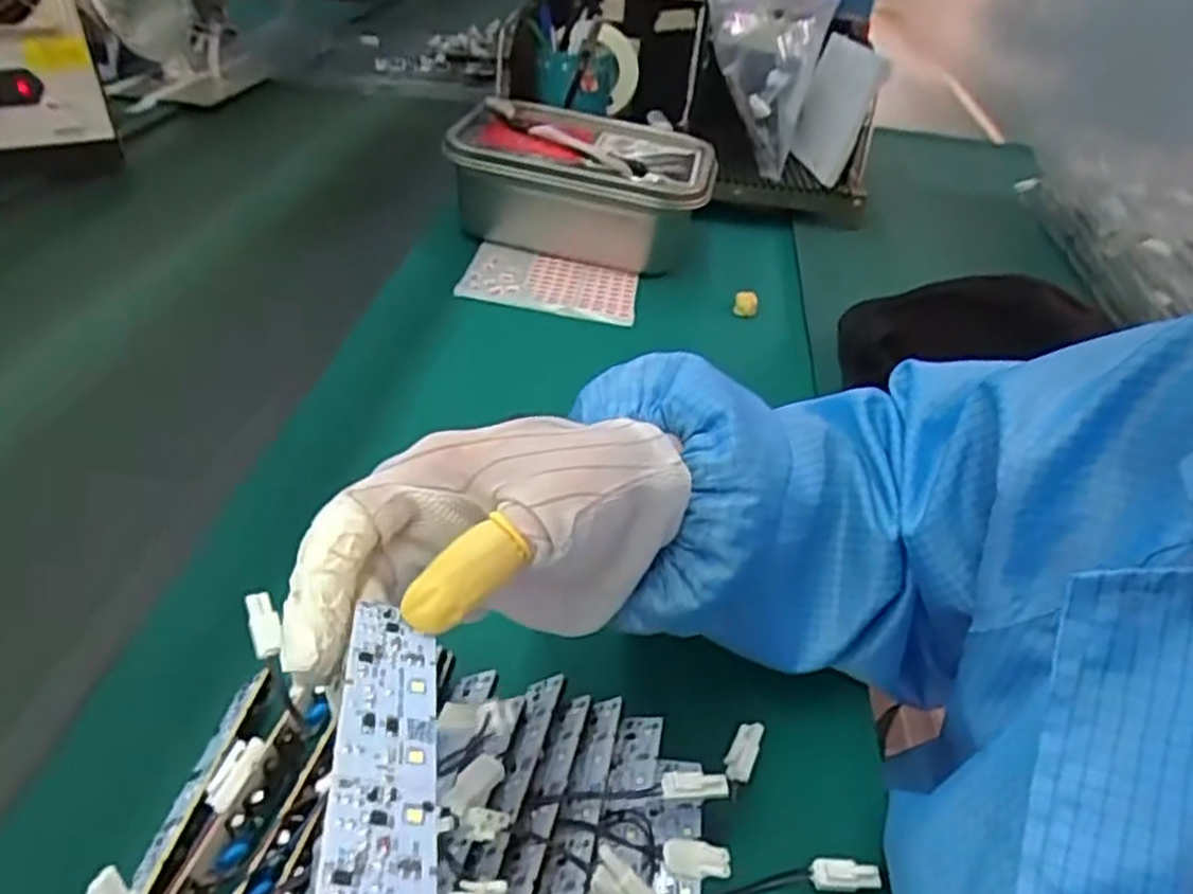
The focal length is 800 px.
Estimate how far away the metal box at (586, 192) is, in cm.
75.9
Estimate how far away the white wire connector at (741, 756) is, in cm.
35.5
